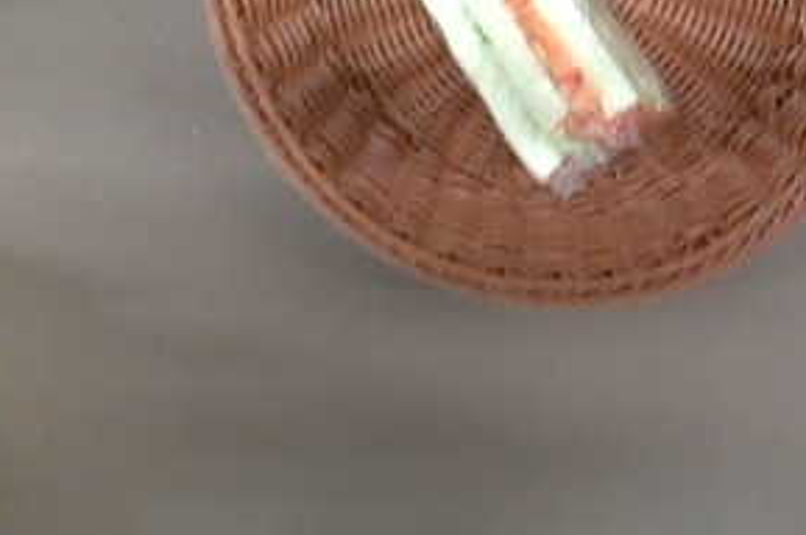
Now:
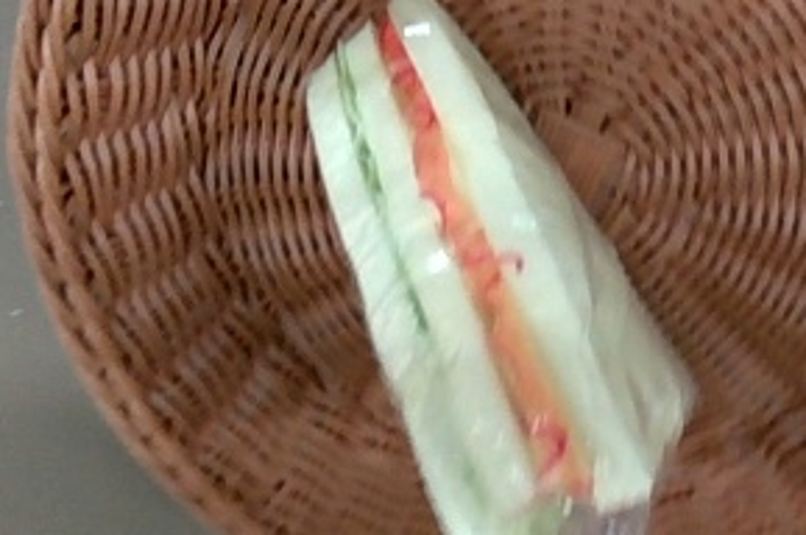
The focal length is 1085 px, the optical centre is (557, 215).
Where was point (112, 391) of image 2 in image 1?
[281, 144]
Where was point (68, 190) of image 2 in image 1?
[241, 8]
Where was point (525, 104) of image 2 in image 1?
out of view
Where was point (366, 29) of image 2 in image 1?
out of view
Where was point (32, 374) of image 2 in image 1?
[211, 176]
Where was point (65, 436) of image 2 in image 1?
[238, 220]
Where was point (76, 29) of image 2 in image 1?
out of view
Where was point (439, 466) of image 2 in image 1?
[506, 114]
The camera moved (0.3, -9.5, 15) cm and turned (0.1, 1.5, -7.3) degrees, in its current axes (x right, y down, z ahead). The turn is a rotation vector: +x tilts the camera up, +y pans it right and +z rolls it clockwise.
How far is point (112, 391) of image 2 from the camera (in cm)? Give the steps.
In image 1: (281, 144)
Lens distortion: small
With the camera's turn undone = (281, 144) rotated by (-0.1, -1.5, 7.3) degrees = (262, 109)
Parallax in y = 109 - 391 = -282 px
Pixels from centre = 109 - 215 = -106 px
Depth = (focal length * move down - pixels from centre * move ahead) / parallax = (1085 * (-9.5) - (-106) * 15) / (-282) = (-10307.5 - (-1590)) / (-282) = -8717.5 / (-282) = 30.9 cm
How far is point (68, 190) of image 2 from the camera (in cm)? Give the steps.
In image 1: (241, 8)
Lens distortion: small
With the camera's turn undone = (241, 8) rotated by (-0.1, -1.5, 7.3) degrees = (239, -32)
Parallax in y = -32 - 190 = -222 px
Pixels from centre = -32 - 215 = -247 px
Depth = (focal length * move down - pixels from centre * move ahead) / parallax = (1085 * (-9.5) - (-247) * 15) / (-222) = (-10307.5 - (-3705)) / (-222) = -6602.5 / (-222) = 29.7 cm
